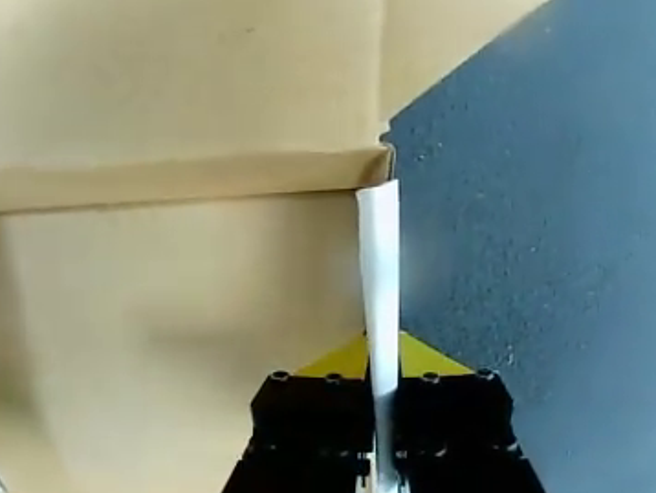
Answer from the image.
[request] Looking at this photo, what's the depth of point <484, 193>? Report lengths in cm.
[reply] 10.7
[request] How far is point <229, 299> away from point <576, 52>? Report lengths in cm.
[reply] 14.1
[request] How far is point <266, 244> from where the picture was taken? Report lengths in cm.
[reply] 10.8
